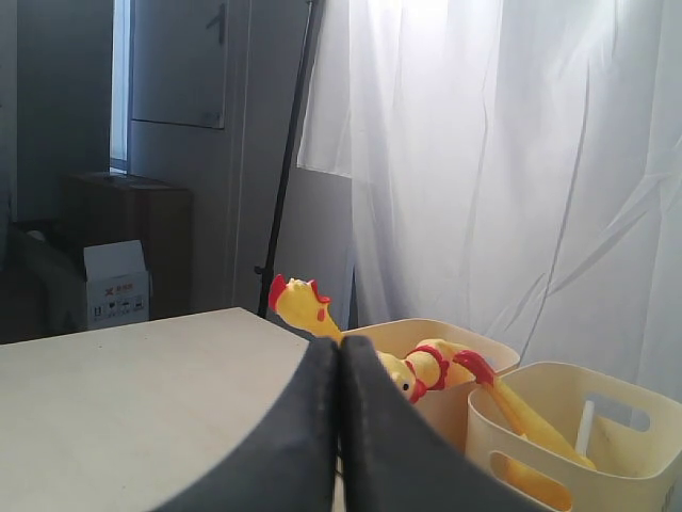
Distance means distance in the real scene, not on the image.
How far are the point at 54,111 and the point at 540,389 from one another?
6.679 feet

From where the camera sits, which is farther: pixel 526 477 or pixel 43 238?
pixel 43 238

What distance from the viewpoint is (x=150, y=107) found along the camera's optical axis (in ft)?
7.567

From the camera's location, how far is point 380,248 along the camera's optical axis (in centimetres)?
122.3

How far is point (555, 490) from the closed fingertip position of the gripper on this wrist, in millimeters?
426

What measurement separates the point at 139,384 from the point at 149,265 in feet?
3.934

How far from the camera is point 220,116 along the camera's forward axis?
74.94 inches

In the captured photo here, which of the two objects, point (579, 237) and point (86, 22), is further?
point (86, 22)

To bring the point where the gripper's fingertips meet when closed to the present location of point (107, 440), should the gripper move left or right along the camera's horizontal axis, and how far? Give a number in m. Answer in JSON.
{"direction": "left", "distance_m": 0.284}

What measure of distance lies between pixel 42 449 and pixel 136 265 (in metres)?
1.183

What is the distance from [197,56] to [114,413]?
62.66 inches

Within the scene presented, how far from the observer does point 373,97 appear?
117.3cm

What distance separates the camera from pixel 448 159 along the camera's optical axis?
1004 mm

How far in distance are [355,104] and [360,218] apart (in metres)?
0.270

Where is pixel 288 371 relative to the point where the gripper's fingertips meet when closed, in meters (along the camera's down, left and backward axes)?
(0.201, 0.086, -0.772)

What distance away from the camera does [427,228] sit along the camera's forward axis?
1.052 metres

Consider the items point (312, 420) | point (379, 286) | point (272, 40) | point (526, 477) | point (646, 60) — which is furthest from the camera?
point (272, 40)

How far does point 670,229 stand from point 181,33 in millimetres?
1894

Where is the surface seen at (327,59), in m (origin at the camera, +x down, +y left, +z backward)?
(-0.443, 0.029, -1.333)

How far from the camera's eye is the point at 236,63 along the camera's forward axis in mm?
1811

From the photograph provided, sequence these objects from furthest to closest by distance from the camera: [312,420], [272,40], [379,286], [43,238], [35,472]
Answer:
[43,238], [272,40], [379,286], [35,472], [312,420]

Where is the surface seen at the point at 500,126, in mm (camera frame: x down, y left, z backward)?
(-187, -279, -913)

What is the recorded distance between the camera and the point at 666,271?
723 millimetres

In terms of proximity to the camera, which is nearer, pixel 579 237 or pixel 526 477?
pixel 526 477

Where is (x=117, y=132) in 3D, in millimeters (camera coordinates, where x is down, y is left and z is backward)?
(-448, 977, -2333)

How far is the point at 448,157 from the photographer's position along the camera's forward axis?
39.60 inches

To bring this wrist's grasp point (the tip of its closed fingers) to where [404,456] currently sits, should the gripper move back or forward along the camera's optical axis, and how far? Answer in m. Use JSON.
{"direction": "back", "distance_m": 0.049}
